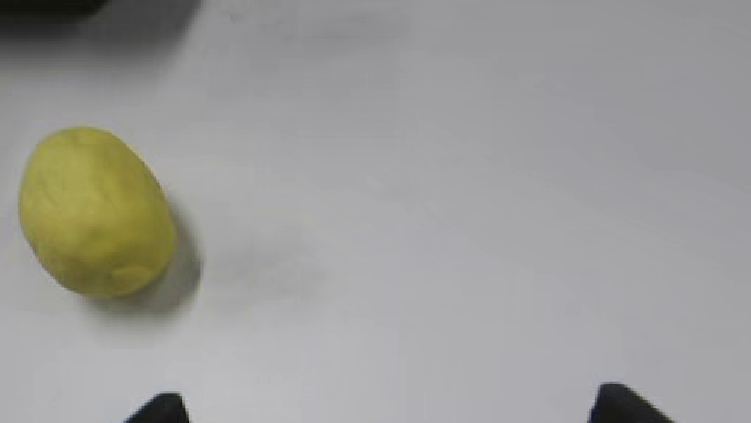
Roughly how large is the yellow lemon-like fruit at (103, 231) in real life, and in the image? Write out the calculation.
True size ≈ 8.0 cm
Edge pixels: (51, 134), (137, 294)
Apparent size = √((137 - 51)² + (294 - 134)²) = 182 px
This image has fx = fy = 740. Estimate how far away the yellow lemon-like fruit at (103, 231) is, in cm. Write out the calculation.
Distance = focal length · true size / apparent size = 740 · 8.0 / 182 = 32.5 cm
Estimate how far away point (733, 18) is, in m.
0.43
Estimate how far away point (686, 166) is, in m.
0.39
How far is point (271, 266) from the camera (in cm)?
36.6
